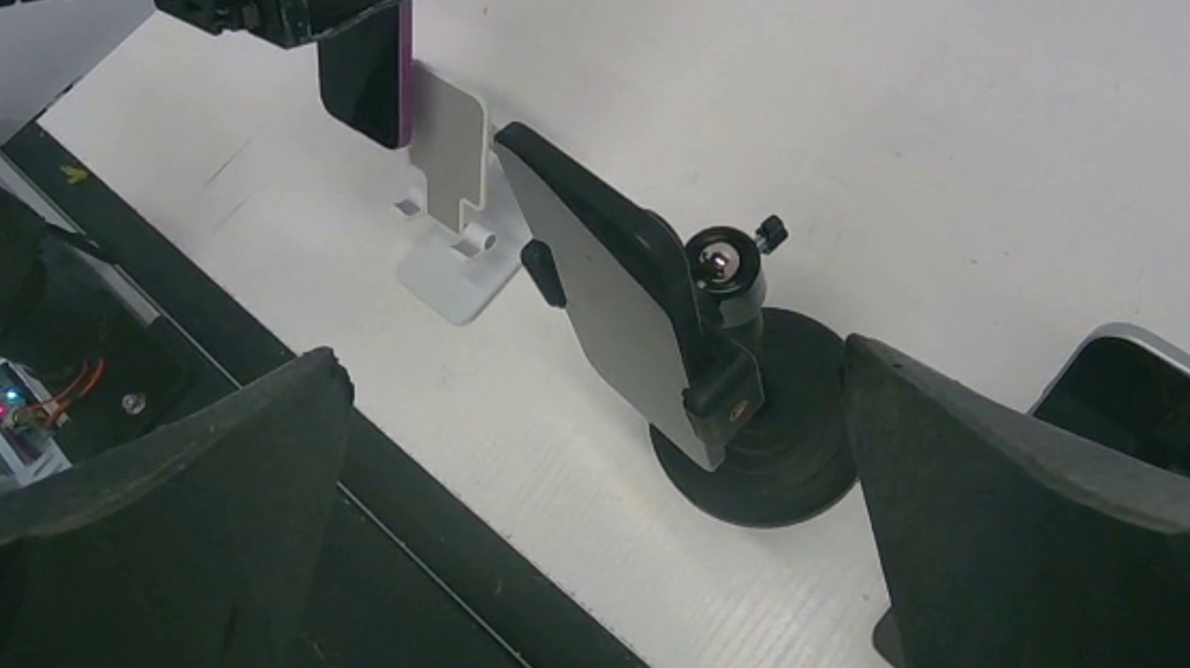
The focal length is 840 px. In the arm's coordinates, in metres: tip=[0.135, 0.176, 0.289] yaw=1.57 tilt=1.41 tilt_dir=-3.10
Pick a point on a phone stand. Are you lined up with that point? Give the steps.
Phone stand: at (733, 378)
Where the gripper would land, going straight down: (739, 592)
Gap right in the image: about 0.018 m
Gap up in the image: about 0.031 m
Image right, in the arm's axes = (cos(yaw), sin(yaw)) = (cos(1.57), sin(1.57)) = (0.001, 1.000)
Image up, in the arm's axes = (-sin(yaw), cos(yaw)) = (-1.000, 0.001)
Move = gap right * image right + gap up * image up = 0.018 * (0.001, 1.000) + 0.031 * (-1.000, 0.001) = (-0.031, 0.018) m
Goal = tip + move = (0.135, 0.176) + (-0.031, 0.018) = (0.104, 0.194) m
Distance to move = sqrt((-0.031)^2 + 0.018^2) = 0.036 m
Lined up (within 0.02 m)? 0.036 >= 0.02, so no
